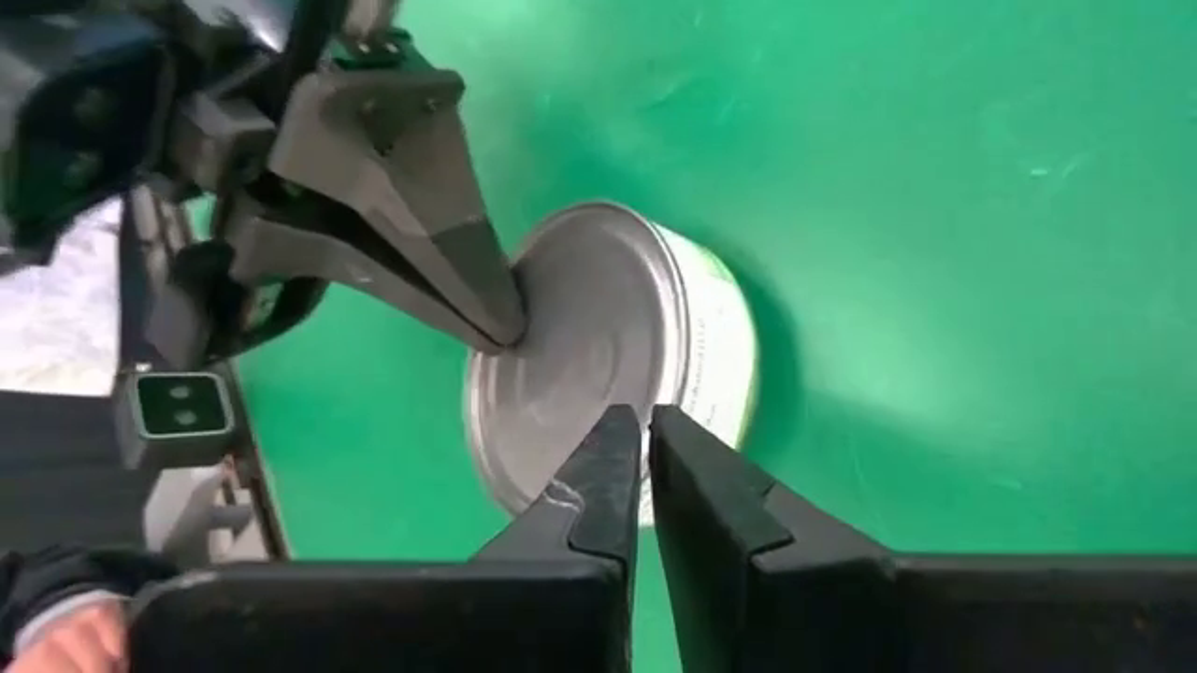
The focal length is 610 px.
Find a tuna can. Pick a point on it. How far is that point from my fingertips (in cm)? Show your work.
Where the fingertips would meet: pixel (654, 435), depth: about 10.9 cm
Tuna can: pixel (642, 335), depth: about 15.1 cm
Forward = object depth - fingertip depth = 15.1 - 10.9 = 4.2 cm
Right of the fingertips: about 0.1 cm
Down from the fingertips: about -1.8 cm
Total distance = sqrt(forward^2 + right^2 + down^2) = sqrt(4.2^2 + 0.1^2 + (-1.8)^2) = 4.6 cm
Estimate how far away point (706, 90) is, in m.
0.187
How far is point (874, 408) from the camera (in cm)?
14.9
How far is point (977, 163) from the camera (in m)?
0.141
